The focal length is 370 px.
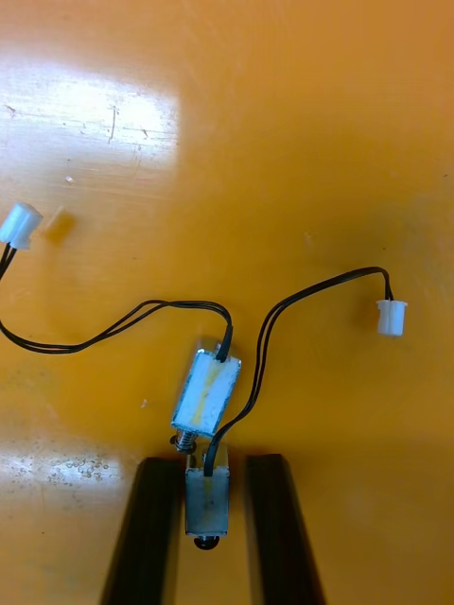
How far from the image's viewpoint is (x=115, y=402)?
97 mm

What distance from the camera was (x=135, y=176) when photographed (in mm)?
84

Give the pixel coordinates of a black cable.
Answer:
(281, 307)

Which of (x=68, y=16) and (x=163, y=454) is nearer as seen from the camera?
(x=68, y=16)

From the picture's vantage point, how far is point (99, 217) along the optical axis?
0.086 metres

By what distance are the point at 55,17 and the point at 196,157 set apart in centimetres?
4.0

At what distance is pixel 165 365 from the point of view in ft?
0.312

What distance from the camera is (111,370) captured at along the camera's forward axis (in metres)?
0.095

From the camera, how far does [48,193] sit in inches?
3.33

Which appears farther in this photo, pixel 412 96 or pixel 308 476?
pixel 308 476

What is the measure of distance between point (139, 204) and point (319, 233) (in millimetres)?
43

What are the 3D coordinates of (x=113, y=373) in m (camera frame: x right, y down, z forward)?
(-0.027, 0.021, 0.095)

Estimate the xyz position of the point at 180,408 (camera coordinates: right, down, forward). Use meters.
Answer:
(-0.009, 0.027, 0.087)

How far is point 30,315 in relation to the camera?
9.1 cm

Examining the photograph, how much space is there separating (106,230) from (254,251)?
35 millimetres

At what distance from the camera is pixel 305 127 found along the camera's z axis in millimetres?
83

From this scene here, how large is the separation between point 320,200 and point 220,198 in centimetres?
2.3
